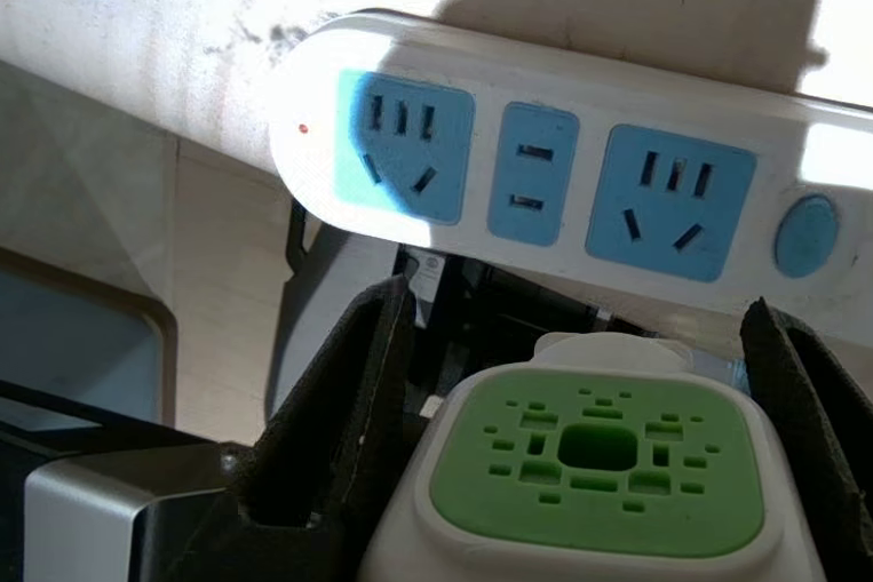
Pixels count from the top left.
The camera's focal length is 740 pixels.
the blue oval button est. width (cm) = 1.5
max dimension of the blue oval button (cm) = 2.2
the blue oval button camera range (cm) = 19.0
